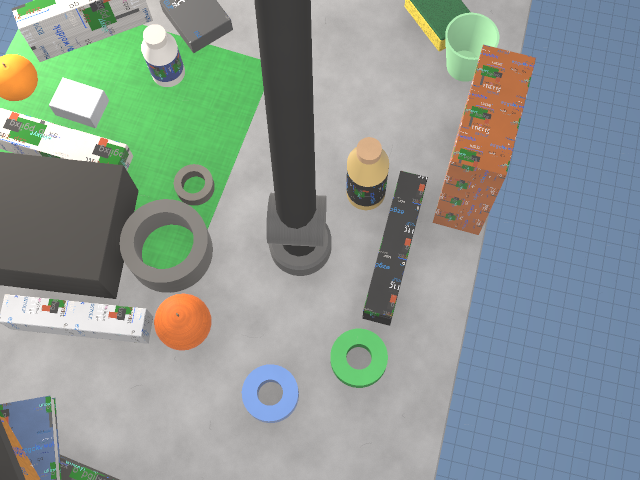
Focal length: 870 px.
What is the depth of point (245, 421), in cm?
108.0
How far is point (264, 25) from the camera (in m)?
0.73
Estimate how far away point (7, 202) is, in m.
1.08
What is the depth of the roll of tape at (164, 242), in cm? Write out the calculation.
True size ≈ 11.9 cm
Edges: (145, 204), (187, 287)
Size in pixels = √((187 − 145)² + (287 − 204)²) = 93 px
Depth = focal length × true size ÷ size in pixels = 870 × 11.9 ÷ 93 = 111.3 cm
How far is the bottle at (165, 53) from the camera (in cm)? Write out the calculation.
True size ≈ 4.5 cm
Edges: (146, 61), (178, 49)
Size in pixels = √((178 − 146)² + (61 − 49)²) = 34 px
Depth = focal length × true size ÷ size in pixels = 870 × 4.5 ÷ 34 = 115.1 cm
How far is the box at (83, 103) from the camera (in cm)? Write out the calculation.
True size ≈ 6.8 cm
Edges: (54, 94), (103, 110)
Size in pixels = √((103 − 54)² + (110 − 94)²) = 52 px
Depth = focal length × true size ÷ size in pixels = 870 × 6.8 ÷ 52 = 113.8 cm
